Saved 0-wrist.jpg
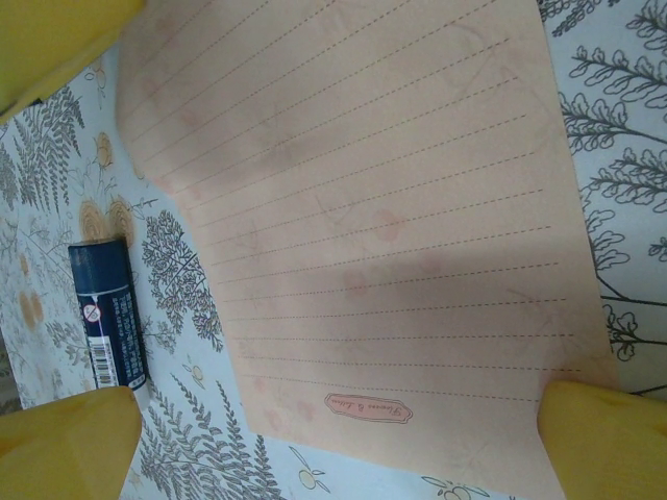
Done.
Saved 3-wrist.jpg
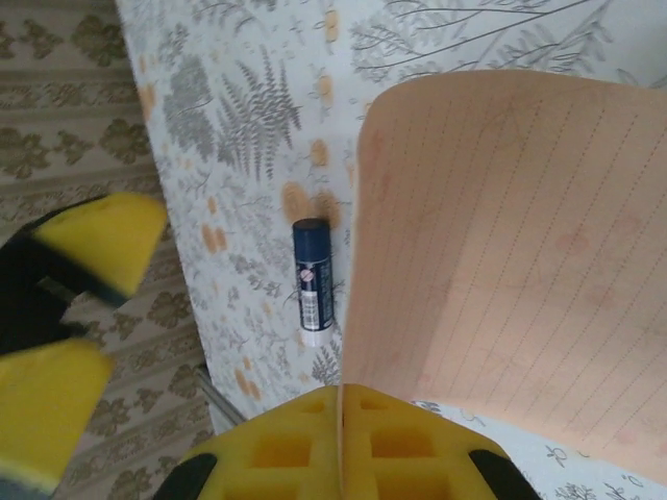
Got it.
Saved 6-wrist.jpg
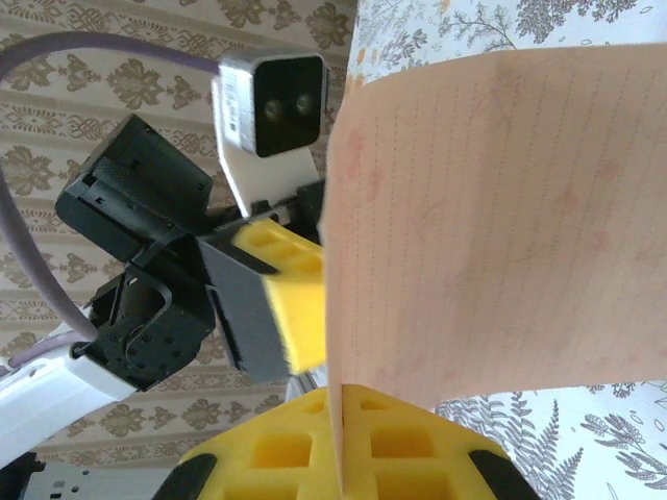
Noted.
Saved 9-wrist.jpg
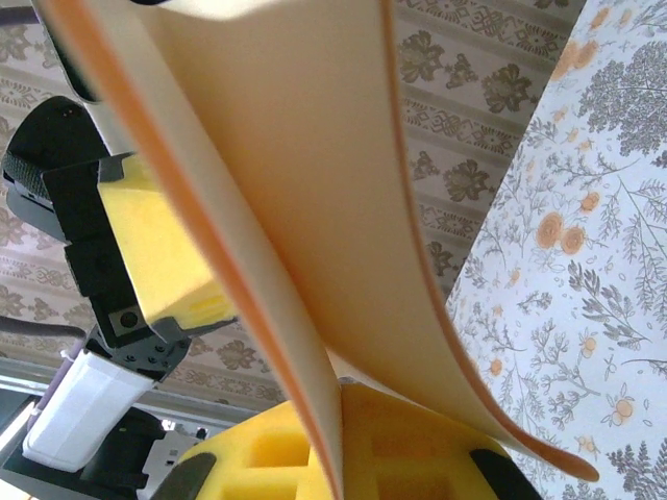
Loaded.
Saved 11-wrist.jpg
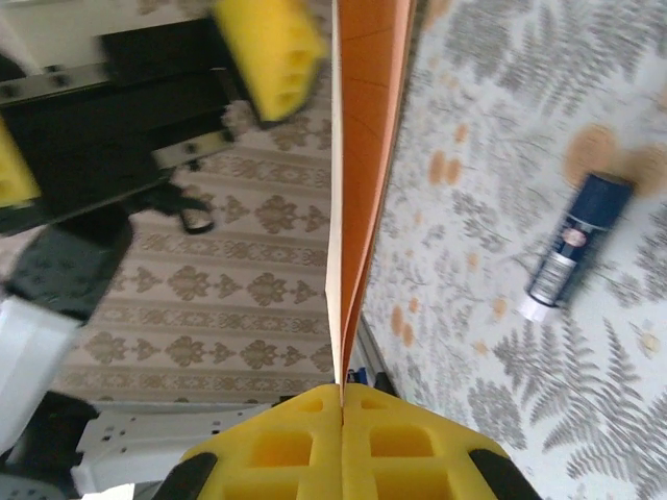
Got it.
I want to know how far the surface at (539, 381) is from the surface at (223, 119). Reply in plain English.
Just about 26.2 cm.
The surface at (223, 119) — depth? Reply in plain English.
Approximately 21.4 cm.
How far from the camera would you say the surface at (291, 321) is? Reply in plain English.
Looks like 76.2 cm.
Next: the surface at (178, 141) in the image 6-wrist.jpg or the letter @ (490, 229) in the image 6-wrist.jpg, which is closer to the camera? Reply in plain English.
Closer: the letter @ (490, 229) in the image 6-wrist.jpg
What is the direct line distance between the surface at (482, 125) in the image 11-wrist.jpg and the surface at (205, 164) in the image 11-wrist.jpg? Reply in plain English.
approx 42.2 cm
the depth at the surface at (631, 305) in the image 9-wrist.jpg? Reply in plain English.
I'd estimate 31.1 cm.
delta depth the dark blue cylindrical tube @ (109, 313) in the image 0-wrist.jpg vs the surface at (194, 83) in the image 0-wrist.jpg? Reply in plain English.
5.5 cm behind.
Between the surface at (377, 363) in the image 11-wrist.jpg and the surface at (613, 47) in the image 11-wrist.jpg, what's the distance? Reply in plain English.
I get 46.6 cm.
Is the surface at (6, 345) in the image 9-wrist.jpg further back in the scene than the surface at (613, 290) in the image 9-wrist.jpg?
yes
